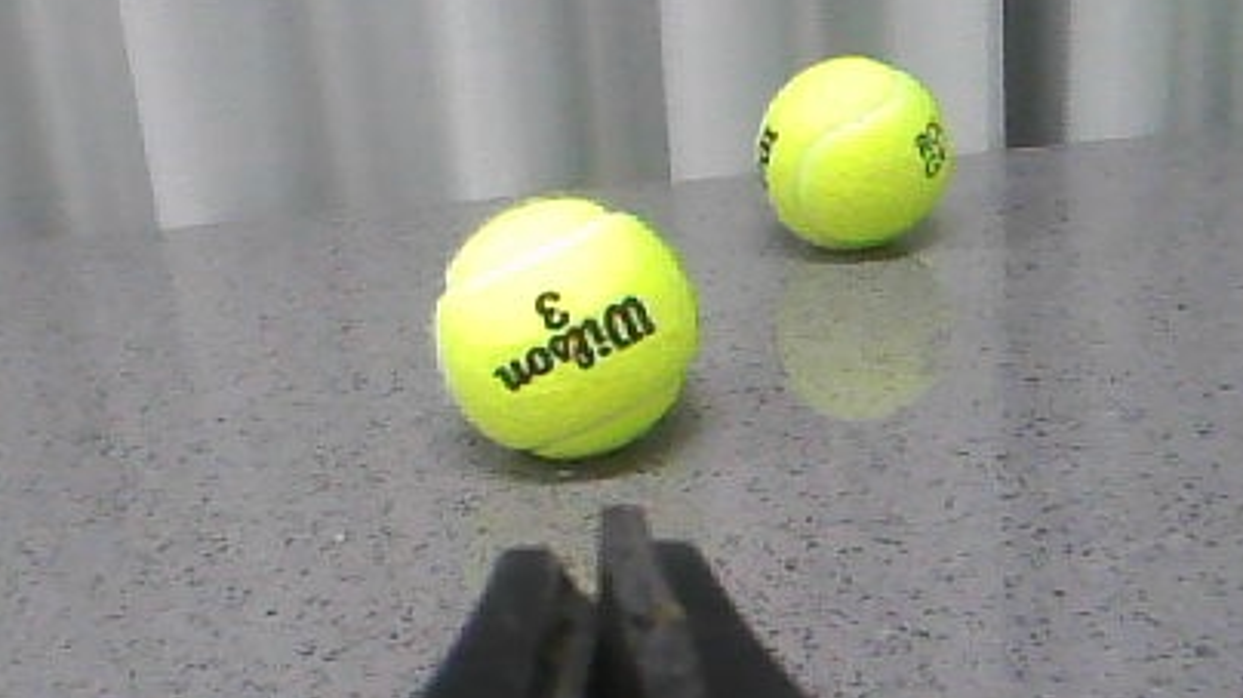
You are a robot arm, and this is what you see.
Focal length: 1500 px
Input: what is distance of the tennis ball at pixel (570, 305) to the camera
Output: roughly 14.5 in
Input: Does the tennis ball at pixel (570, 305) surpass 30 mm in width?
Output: yep
